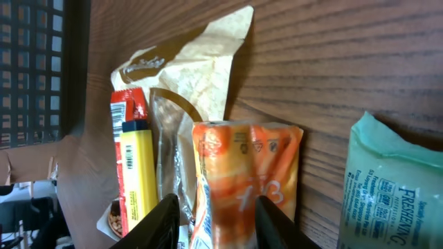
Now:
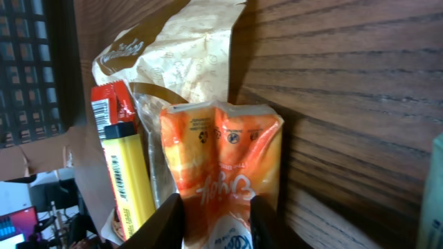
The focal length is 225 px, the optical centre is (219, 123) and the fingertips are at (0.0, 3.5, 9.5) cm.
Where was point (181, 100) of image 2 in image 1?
[189, 105]
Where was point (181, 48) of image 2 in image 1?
[195, 65]
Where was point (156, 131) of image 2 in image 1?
[167, 129]
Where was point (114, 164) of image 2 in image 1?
[128, 153]
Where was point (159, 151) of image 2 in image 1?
[167, 145]
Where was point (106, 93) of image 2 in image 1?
[125, 96]
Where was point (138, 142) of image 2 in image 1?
[149, 136]
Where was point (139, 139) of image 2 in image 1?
[151, 134]
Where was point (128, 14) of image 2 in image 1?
[144, 38]
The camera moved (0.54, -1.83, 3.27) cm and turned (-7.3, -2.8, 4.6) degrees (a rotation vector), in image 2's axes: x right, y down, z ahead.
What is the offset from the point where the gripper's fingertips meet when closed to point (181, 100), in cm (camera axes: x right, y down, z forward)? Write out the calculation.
In image 1: (189, 105)
Lens distortion: small
Without the rotation = (189, 105) rotated by (7.3, 2.8, -4.6) degrees = (197, 78)
Disparity in y = 78 - 100 = -22 px
Pixels from centre = 78 - 123 = -45 px
Depth = (focal length · move down - pixels from centre · move ahead) / disparity = (225 · (-1.83) - (-45) · 3.27) / (-22) = (-411.75 - (-147.15)) / (-22) = -264.6 / (-22) = 12.0 cm
Right of the camera = (x - centre x) · depth / focal length = (181 - 219) · 12.0 / 225 = -2.0 cm
Down from the camera = (y - centre y) · depth / focal length = (100 - 123) · 12.0 / 225 = -1.2 cm
Offset = (right, down, depth) - fingertips = (-2.0, -1.2, 12.0) - (0.0, 3.5, 9.5) = (-2.0, -4.7, 2.5) cm
Would the fingertips close on that exact spot? no
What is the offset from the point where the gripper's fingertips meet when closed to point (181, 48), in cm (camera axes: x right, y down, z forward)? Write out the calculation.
In image 1: (195, 65)
Lens distortion: small
Without the rotation = (195, 65) rotated by (7.3, 2.8, -4.6) degrees = (199, 35)
Disparity in x = 199 - 181 = 18 px
Pixels from centre = 199 - 219 = -20 px
Depth = (focal length · move right - pixels from centre · move ahead) / disparity = (225 · 0.54 - (-20) · 3.27) / 18 = (121.5 - (-65.4)) / 18 = 186.9 / 18 = 10.4 cm
Right of the camera = (x - centre x) · depth / focal length = (181 - 219) · 10.4 / 225 = -1.8 cm
Down from the camera = (y - centre y) · depth / focal length = (48 - 123) · 10.4 / 225 = -3.5 cm
Offset = (right, down, depth) - fingertips = (-1.8, -3.5, 10.4) - (0.0, 3.5, 9.5) = (-1.8, -7.0, 0.9) cm
Would the fingertips close on that exact spot? no
